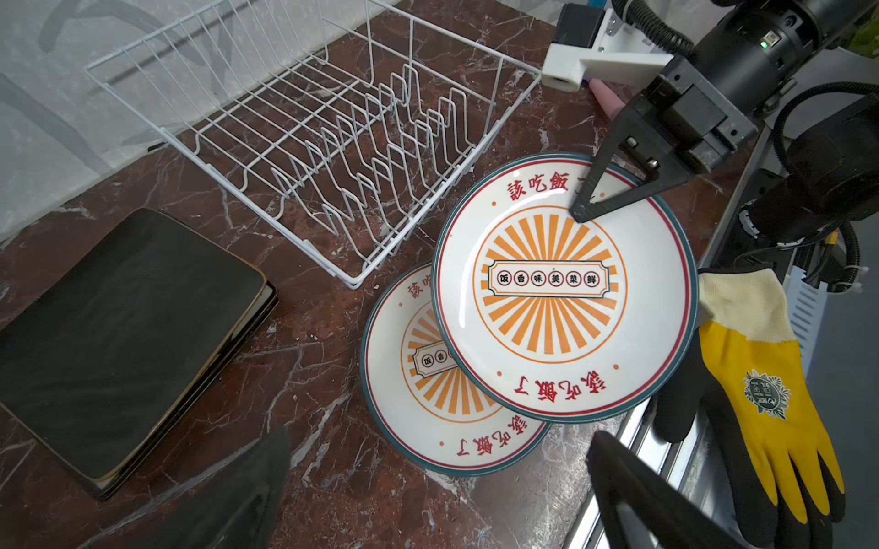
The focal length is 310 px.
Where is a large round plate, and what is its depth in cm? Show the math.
Position in the image: (566, 302)
Opposite edges: (498, 401), (609, 213)
Size in the image = sqrt((609 - 498)^2 + (401 - 213)^2) = 218 px
Actual size ≈ 16.9 cm
Depth = focal length * actual size / size in the image = 310 * 16.9 / 218 = 24.0 cm
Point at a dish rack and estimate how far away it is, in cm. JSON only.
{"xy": [318, 122], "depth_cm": 49.7}
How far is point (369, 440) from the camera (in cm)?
30.3
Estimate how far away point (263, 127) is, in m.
0.49
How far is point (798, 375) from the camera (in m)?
0.29
